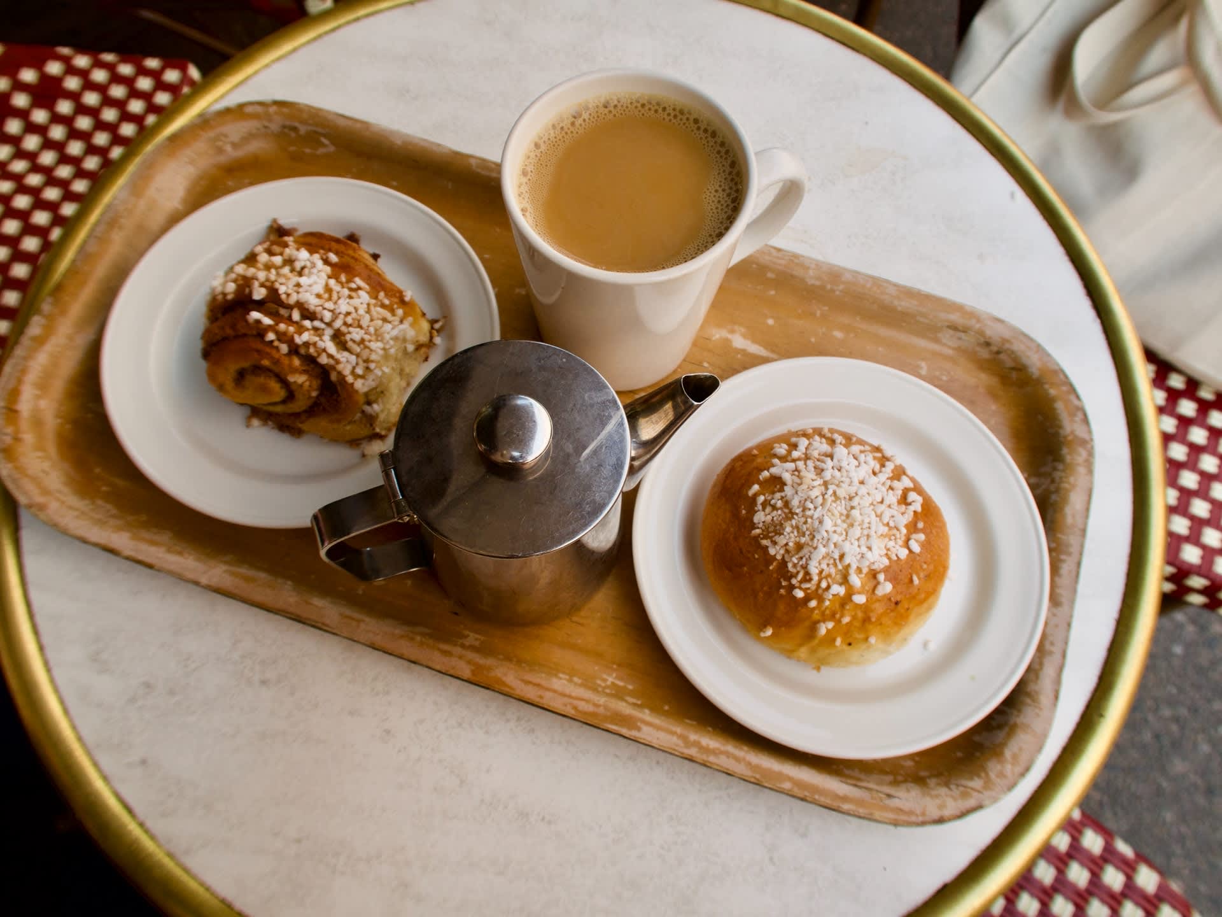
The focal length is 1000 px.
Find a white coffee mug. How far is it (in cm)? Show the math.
Position in the image: (655, 297)
Endpoints: (592, 363), (699, 92)
Size in pixels = sqrt((699 - 592)**2 + (363 - 92)**2) = 291 px
Real size ~ 11.1 cm
Depth = focal length * real size / size in pixels = 1000 * 11.1 / 291 = 38.1 cm
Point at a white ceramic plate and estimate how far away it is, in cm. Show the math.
Position in the image: (967, 603)
Endpoints: (670, 445), (1018, 676)
Size in pixels = sqrt((1018 - 670)**2 + (676 - 445)**2) = 418 px
Real size ~ 17.4 cm
Depth = focal length * real size / size in pixels = 1000 * 17.4 / 418 = 41.6 cm
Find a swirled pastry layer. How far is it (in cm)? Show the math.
Position in the image: (316, 336)
Endpoints: (213, 283), (406, 388)
Size in pixels = sqrt((406 - 213)**2 + (388 - 283)**2) = 220 px
Real size ~ 9.1 cm
Depth = focal length * real size / size in pixels = 1000 * 9.1 / 220 = 41.4 cm
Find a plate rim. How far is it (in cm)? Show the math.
Position in the image: (727, 689)
Endpoints: (643, 602), (1050, 561)
Size in pixels = sqrt((1050 - 643)**2 + (602 - 561)**2) = 409 px
Real size ~ 16.2 cm
Depth = focal length * real size / size in pixels = 1000 * 16.2 / 409 = 39.6 cm
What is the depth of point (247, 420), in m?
0.430
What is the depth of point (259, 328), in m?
0.407
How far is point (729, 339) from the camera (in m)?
0.469
